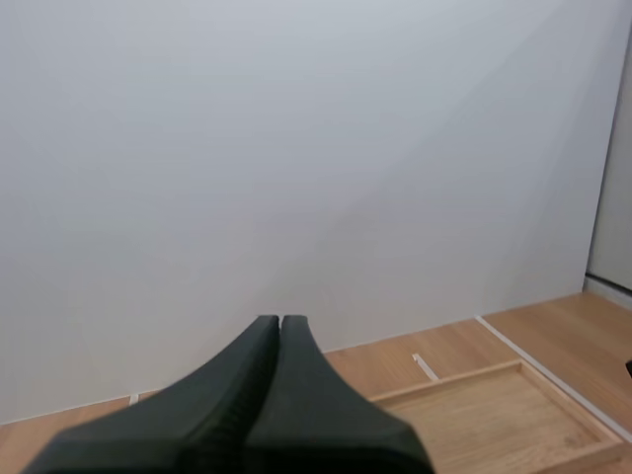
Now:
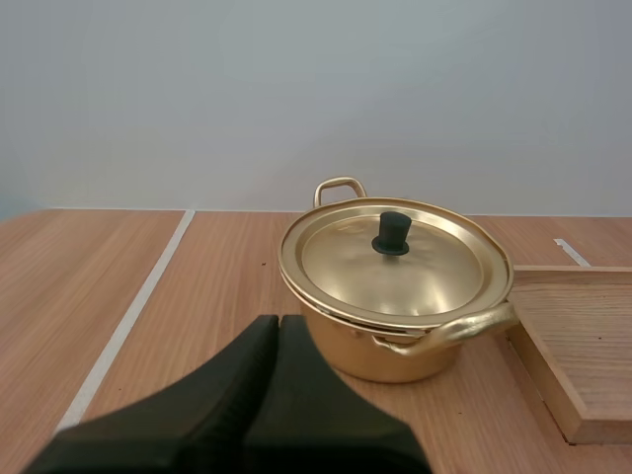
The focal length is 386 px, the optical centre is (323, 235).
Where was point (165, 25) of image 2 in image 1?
[108, 283]
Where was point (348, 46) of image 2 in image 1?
[238, 243]
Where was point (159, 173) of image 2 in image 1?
[137, 372]
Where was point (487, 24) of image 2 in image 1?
[320, 196]
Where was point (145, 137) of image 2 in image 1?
[118, 354]
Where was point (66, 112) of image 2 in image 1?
[51, 365]
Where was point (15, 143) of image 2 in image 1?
[15, 404]
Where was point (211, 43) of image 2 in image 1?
[145, 280]
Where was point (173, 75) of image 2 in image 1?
[125, 309]
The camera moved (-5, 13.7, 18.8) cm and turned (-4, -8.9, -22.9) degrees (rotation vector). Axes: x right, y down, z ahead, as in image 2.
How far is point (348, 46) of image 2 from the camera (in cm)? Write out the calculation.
In image 1: (238, 243)
Lens distortion: small
Corrected for the turn = (238, 243) rotated by (4, 8.9, 22.9) degrees = (306, 195)
Shift in y = 195 − 46 = 149 px
Pixels from centre = 195 − 235 = -40 px
Depth = (focal length × move down − pixels from centre × move ahead) / shift = (386 × 13.7 − (-40) × 18.8) / 149 = (5288.2 − (-752)) / 149 = 6040.2 / 149 = 40.5 cm
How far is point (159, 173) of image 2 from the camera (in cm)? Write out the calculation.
In image 1: (137, 372)
Lens distortion: small
Corrected for the turn = (137, 372) rotated by (4, 8.9, 22.9) degrees = (177, 271)
Shift in y = 271 − 173 = 98 px
Pixels from centre = 271 − 235 = 36 px
Depth = (focal length × move down − pixels from centre × move ahead) / shift = (386 × 13.7 − 36 × 18.8) / 98 = (5288.2 − 676.8) / 98 = 4611.4 / 98 = 47.1 cm
